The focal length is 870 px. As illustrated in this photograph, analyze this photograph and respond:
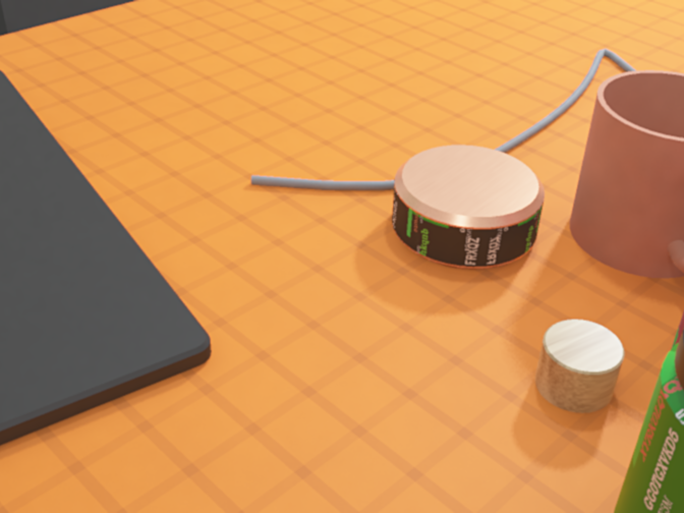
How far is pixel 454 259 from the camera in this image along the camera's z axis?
18.53 inches

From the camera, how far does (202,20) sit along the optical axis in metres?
0.752

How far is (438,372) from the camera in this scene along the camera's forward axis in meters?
0.413

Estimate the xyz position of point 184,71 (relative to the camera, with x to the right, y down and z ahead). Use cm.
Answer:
(-12.0, -14.1, 67.0)

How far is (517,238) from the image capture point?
1.540ft

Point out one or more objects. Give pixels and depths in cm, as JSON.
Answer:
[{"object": "mug", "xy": [656, 173], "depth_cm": 44.0}, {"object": "can", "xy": [467, 207], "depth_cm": 46.5}, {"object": "cylinder", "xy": [578, 365], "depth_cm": 38.0}]

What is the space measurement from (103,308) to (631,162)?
27.6 centimetres

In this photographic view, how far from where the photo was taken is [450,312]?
1.470 feet

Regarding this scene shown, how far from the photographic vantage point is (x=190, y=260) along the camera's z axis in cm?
47.9

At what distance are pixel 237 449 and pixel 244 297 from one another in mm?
102

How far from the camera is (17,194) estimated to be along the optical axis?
505 millimetres

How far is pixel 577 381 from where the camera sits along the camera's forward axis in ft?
1.250

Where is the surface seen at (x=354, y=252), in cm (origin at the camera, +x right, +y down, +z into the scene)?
(0.7, -0.2, 48.8)

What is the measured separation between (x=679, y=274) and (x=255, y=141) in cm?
28.2
